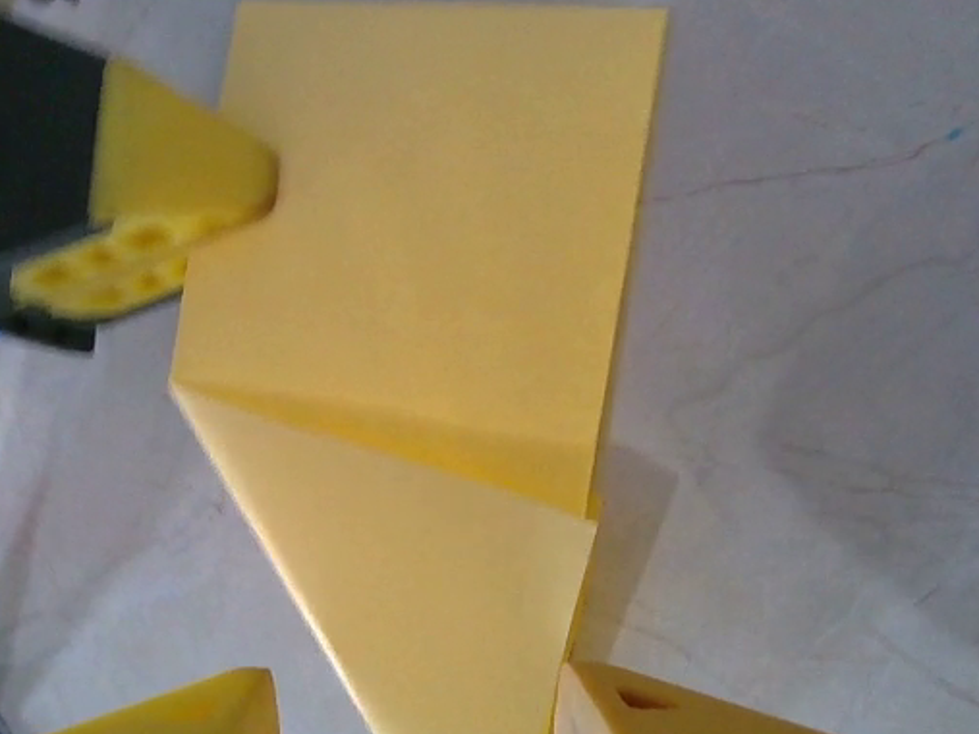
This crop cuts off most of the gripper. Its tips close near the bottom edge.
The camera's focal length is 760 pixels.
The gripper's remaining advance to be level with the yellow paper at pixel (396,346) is 8.5 cm.
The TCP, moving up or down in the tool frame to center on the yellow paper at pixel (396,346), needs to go 1.5 cm up.
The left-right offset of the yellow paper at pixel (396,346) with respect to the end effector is 0.3 cm to the left.
